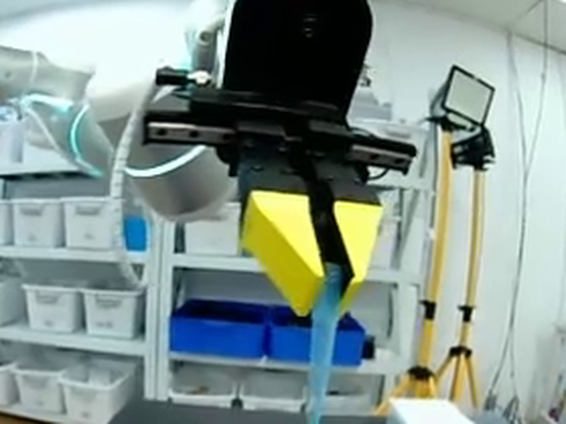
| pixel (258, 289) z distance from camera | 233.0 centimeters |
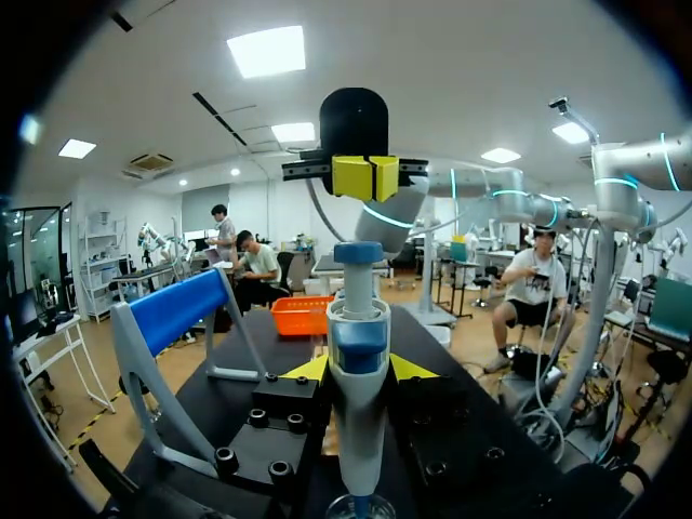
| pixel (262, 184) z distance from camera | 509.4 centimeters |
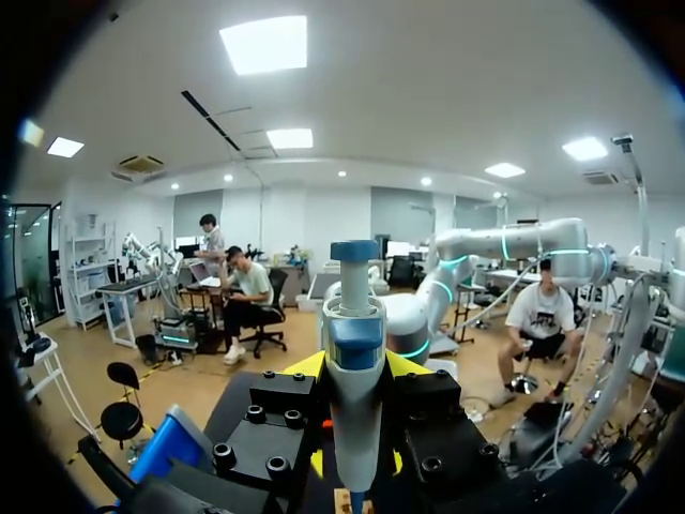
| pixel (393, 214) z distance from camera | 533.6 centimeters |
